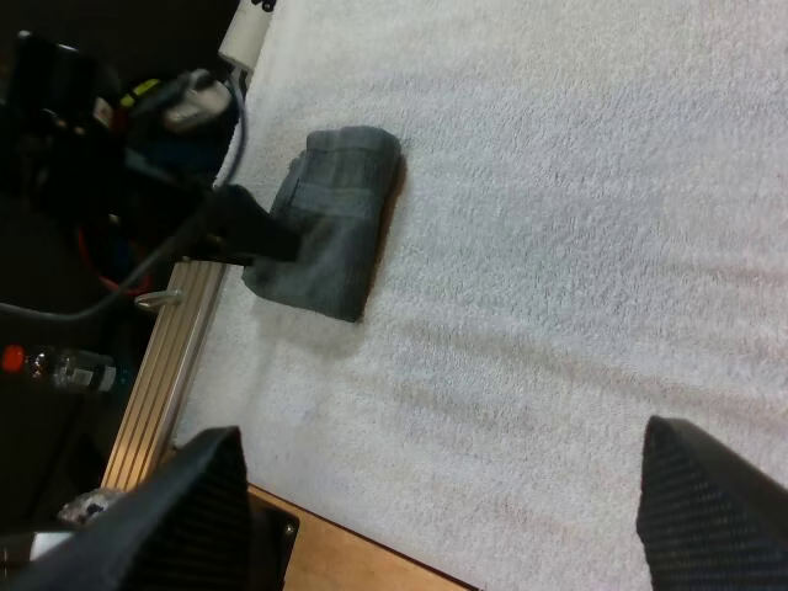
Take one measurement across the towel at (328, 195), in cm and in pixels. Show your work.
Actual size ≈ 15.0 cm
Endpoints: (299, 306), (347, 127)
Size in pixels = √((347 − 299)² + (306 − 127)²) = 185 px
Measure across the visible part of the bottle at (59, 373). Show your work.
Actual size ≈ 6.7 cm
Endpoints: (58, 390), (61, 349)
Size in pixels = √((61 − 58)² + (390 − 349)²) = 41 px
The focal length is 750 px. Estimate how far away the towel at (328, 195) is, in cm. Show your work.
Depth = focal length × actual size / size in pixels = 750 × 15.0 / 185 = 60.8 cm
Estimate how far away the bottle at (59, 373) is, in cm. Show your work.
Depth = focal length × actual size / size in pixels = 750 × 6.7 / 41 = 122.6 cm
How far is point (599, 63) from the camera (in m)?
0.49
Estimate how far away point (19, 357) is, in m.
1.25
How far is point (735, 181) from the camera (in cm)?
40.6
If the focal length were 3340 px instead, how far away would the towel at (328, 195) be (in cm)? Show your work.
Depth = focal length × actual size / size in pixels = 3340 × 15.0 / 185 = 270.8 cm
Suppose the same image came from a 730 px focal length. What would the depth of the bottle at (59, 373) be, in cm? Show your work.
Depth = focal length × actual size / size in pixels = 730 × 6.7 / 41 = 119.3 cm
